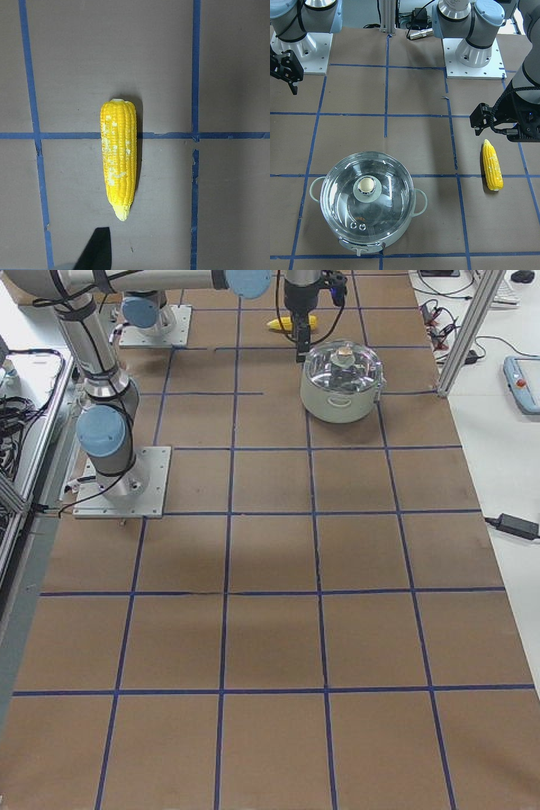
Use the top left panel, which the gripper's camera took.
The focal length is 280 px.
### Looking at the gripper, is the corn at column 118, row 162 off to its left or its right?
Left.

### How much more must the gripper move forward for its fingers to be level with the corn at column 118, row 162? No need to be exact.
About 23 centimeters.

